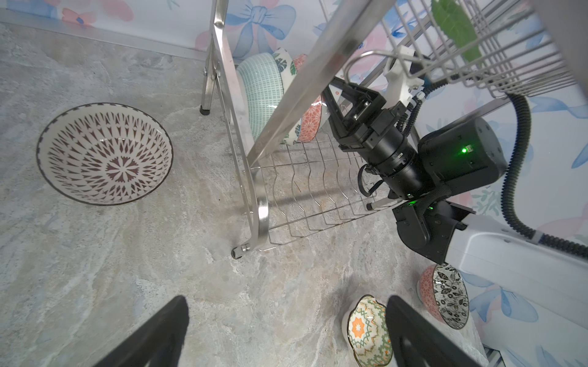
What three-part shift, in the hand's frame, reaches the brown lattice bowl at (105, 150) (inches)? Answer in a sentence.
It's 8.9 inches left, 0.5 inches up and 7.5 inches forward.
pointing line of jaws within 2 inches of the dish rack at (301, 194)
no
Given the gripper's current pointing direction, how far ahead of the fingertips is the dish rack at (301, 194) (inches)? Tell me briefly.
About 11.2 inches.
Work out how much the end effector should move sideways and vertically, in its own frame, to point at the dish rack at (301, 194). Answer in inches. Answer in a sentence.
In the end effector's frame, pointing the fingers straight at the dish rack at (301, 194) calls for a shift of 1.0 inches right and 3.9 inches down.
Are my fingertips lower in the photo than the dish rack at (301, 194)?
Yes.
